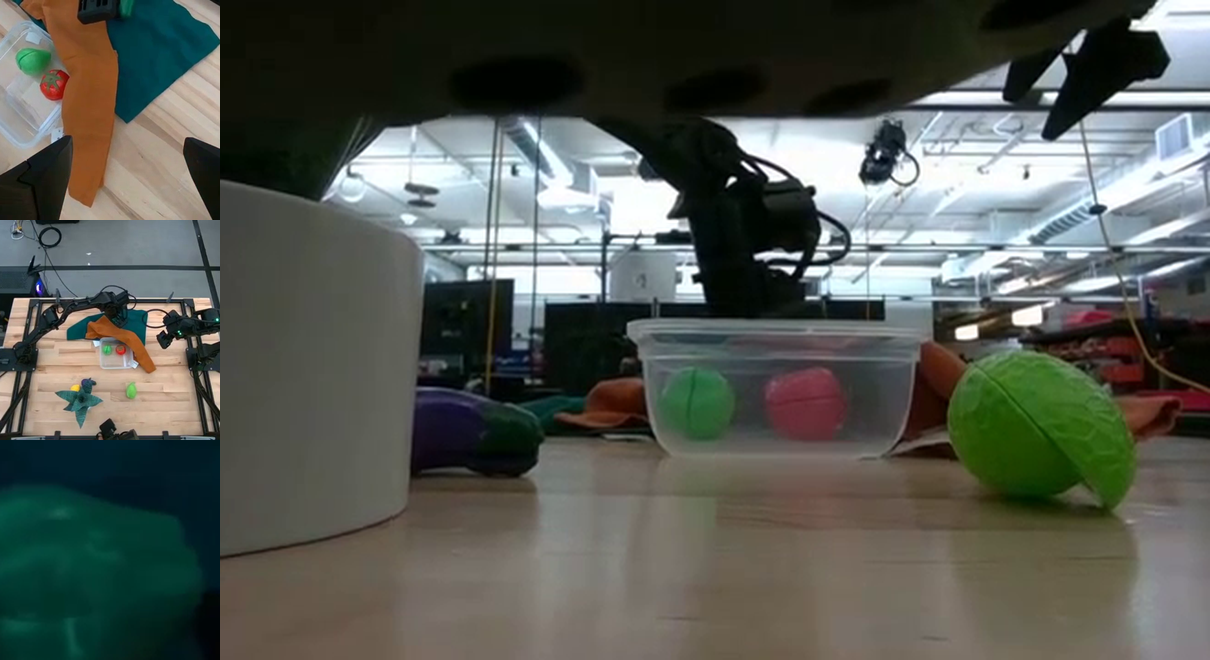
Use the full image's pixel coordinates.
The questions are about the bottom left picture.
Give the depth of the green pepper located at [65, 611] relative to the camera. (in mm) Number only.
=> 92
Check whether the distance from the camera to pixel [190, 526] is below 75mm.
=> nope
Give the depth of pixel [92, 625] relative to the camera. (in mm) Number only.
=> 93
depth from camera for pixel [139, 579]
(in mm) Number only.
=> 99
